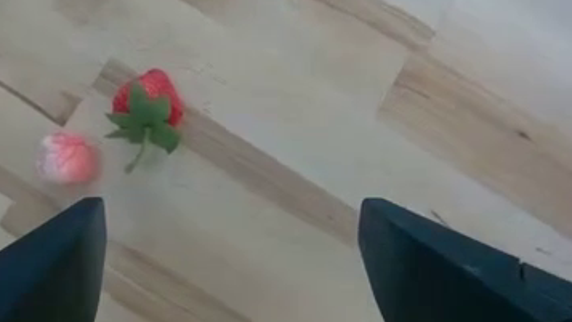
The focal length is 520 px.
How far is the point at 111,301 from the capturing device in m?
0.244

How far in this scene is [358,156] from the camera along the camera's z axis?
267 millimetres

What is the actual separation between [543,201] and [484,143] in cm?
3.9

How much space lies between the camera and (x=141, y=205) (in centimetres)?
25.0

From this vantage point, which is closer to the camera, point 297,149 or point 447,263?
point 447,263

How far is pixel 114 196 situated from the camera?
0.813 feet

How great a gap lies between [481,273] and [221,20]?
0.696 feet

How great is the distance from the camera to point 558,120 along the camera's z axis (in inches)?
11.19

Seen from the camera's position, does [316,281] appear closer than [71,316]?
No

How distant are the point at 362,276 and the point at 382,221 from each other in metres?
0.168

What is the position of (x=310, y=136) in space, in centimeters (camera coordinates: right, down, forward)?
(1.1, -1.2, 26.5)

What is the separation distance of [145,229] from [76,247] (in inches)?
6.86

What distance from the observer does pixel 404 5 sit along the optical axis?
27.8cm

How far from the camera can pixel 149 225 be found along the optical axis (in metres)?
0.249

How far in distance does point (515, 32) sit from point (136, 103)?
196 mm

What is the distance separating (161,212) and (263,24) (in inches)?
4.25

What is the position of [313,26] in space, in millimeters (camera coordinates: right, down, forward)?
(13, -69, 270)

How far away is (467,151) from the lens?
0.276 meters

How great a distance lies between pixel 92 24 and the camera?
0.253m

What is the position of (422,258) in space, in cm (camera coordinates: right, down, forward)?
(2.1, 1.6, 9.0)

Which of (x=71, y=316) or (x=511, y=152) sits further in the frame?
(x=511, y=152)
